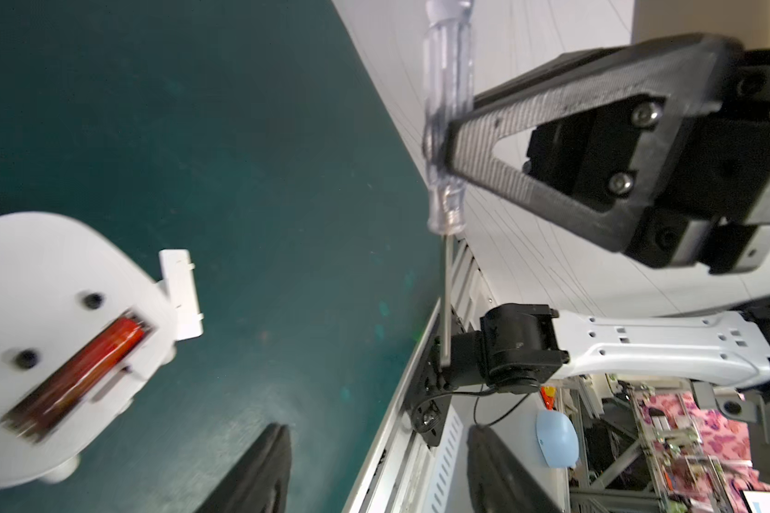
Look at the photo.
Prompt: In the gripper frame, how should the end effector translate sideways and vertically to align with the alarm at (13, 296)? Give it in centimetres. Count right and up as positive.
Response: -14.7, 2.3

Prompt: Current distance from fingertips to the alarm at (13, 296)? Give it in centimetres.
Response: 15.5

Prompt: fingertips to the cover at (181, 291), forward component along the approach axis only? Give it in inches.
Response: 4.5

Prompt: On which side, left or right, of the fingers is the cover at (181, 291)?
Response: left

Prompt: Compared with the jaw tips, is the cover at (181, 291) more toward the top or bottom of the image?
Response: top

